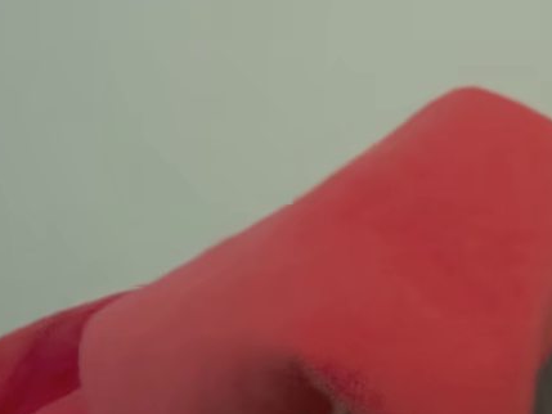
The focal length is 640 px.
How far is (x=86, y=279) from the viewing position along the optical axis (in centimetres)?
60.5

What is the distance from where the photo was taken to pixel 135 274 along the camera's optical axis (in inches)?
23.35

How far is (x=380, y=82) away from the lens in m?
0.50

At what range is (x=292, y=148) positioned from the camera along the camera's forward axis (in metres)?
0.53

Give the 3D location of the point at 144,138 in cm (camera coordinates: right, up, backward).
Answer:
(-10.0, 5.6, -55.6)

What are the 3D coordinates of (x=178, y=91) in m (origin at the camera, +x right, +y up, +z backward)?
(-0.073, 0.092, -0.538)

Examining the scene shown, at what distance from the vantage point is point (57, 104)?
0.56 metres

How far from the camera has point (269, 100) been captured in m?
0.52

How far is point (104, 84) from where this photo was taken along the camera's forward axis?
0.55m

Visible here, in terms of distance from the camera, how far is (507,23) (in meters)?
0.46

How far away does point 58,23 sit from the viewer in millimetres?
540

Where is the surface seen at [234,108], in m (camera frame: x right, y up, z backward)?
(-0.030, 0.079, -0.532)
